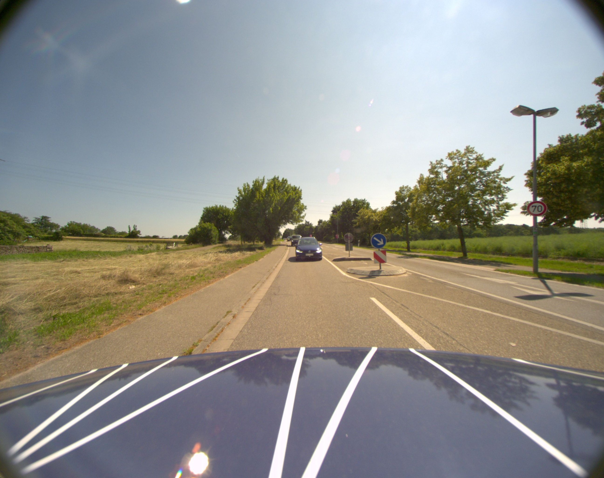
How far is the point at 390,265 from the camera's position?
11.9 meters

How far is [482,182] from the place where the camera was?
15.8 meters

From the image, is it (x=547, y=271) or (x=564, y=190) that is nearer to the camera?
(x=564, y=190)

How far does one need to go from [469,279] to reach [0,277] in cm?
2160

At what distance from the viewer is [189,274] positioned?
30.3 ft

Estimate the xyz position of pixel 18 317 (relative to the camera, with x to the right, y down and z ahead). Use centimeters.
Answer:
(-560, 149, 417)

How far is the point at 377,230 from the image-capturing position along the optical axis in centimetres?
3571

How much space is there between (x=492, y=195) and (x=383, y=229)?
1939 centimetres

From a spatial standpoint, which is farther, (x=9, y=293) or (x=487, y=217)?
(x=487, y=217)

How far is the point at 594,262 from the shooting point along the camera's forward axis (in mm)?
14138

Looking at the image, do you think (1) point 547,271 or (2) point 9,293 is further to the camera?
(1) point 547,271

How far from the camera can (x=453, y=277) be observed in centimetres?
819

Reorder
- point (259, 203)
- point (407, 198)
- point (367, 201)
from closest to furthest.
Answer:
point (407, 198)
point (259, 203)
point (367, 201)

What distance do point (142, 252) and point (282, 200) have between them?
26654mm

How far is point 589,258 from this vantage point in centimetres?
1577

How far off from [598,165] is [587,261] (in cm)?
1097

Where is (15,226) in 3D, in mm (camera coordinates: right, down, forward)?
(-91577, -4672, 67394)

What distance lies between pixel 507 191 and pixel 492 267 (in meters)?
6.07

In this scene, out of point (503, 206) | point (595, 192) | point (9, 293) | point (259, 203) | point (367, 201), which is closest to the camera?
point (9, 293)

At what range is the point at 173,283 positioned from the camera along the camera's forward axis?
724cm

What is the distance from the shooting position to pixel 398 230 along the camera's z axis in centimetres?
3484

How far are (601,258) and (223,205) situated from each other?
69506mm

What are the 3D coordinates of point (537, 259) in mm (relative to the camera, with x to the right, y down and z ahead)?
(19404, 1511, 17527)
